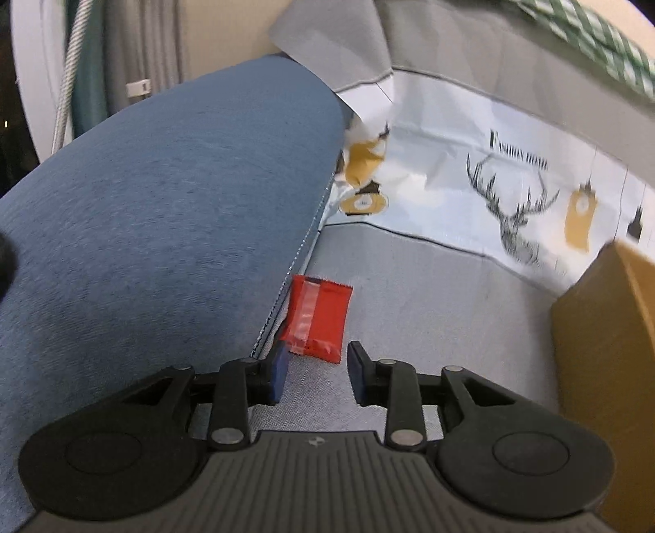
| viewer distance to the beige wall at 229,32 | 0.530 meters. |
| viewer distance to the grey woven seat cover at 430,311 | 0.285 meters. |
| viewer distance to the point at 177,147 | 0.149 meters. |
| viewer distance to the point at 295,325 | 0.255 meters. |
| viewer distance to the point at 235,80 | 0.240 meters. |
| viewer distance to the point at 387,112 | 0.340 meters. |
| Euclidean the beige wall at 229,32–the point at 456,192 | 0.624 meters. |
